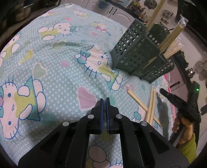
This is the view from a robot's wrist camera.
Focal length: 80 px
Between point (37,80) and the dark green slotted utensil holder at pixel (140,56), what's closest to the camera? point (37,80)
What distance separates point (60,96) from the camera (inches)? roughly 4.0 inches
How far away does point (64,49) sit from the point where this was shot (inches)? roughly 5.6 inches
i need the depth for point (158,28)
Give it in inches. roughly 5.5 inches
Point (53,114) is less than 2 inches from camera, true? no
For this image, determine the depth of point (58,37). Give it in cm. roughly 14.8 centimeters
